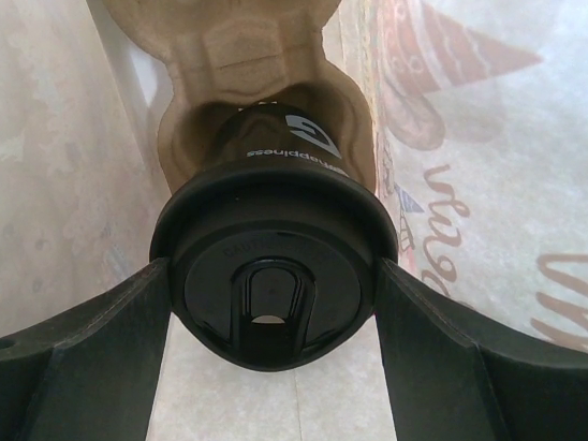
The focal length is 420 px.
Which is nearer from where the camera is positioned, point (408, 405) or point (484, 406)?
point (484, 406)

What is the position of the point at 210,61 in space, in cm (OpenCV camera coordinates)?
(-3.6, -6.9, 18.0)

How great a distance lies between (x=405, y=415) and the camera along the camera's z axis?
112mm

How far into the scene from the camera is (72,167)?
0.209 meters

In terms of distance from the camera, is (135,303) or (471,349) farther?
(135,303)

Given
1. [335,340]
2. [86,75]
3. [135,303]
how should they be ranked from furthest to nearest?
1. [86,75]
2. [335,340]
3. [135,303]

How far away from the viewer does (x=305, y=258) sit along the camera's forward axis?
134 mm

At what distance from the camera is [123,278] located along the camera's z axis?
247mm

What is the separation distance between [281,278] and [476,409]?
0.256 feet

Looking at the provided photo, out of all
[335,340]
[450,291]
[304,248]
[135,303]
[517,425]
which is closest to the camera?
[517,425]

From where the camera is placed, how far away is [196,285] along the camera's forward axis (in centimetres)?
14.1

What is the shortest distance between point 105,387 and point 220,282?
0.057 m

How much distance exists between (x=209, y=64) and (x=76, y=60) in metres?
0.070

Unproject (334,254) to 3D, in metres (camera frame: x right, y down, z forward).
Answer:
(0.012, 0.011, 0.132)

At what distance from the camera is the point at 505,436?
6.6 cm

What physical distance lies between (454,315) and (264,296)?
0.227ft

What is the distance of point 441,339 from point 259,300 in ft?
0.242

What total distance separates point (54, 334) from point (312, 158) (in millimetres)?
91

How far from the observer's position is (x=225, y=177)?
5.23 inches

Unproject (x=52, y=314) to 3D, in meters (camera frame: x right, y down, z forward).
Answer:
(-0.131, 0.051, 0.222)

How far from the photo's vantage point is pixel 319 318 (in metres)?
0.150

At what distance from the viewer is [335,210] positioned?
134 mm

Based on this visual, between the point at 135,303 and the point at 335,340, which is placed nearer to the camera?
the point at 135,303
